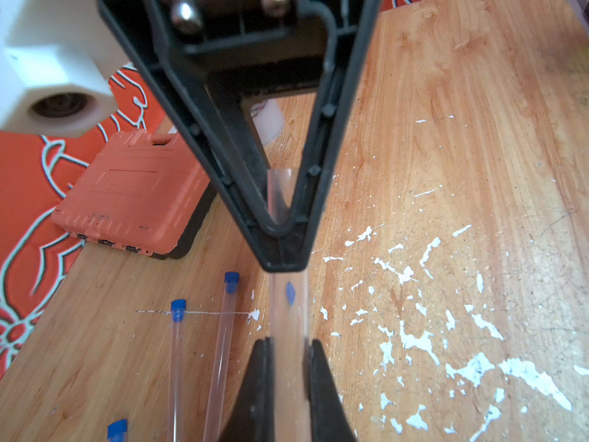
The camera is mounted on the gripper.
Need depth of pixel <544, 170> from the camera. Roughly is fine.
24 centimeters, roughly.
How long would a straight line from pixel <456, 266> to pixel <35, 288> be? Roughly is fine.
Estimated: 60 centimeters.
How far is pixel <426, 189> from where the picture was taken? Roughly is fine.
It's roughly 27 centimeters from the lens.
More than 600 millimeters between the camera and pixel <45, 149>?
no
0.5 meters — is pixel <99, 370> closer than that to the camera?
yes
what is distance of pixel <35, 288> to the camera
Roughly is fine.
Roughly 41 centimeters from the viewpoint.
